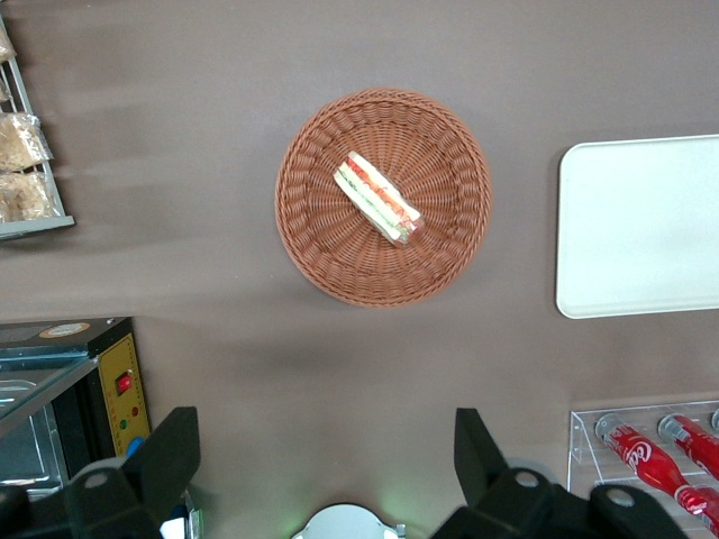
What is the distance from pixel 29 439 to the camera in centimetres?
57.6

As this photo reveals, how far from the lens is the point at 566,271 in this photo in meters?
0.67

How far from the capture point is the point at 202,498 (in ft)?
2.42

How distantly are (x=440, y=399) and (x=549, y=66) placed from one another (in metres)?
0.52

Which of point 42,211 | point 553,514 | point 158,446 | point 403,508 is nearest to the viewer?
point 553,514

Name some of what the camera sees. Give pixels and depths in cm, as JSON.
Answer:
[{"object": "basket", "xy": [383, 275], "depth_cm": 64.6}]

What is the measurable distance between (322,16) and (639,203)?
20.92 inches

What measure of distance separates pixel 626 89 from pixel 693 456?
560 mm

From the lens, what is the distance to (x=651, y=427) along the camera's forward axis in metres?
0.72

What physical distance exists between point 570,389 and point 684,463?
218mm

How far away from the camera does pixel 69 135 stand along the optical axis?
610mm

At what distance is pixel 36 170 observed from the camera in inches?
23.08

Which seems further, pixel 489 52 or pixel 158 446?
pixel 489 52

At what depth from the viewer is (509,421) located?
2.362 feet

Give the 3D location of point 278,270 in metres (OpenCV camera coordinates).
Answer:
(-0.128, -0.008, 0.658)

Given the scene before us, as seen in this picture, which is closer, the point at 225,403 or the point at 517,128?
the point at 517,128

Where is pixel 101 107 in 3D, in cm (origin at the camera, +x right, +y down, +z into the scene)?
(-36.4, -23.4, 60.3)

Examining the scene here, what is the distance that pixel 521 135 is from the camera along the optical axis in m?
0.62
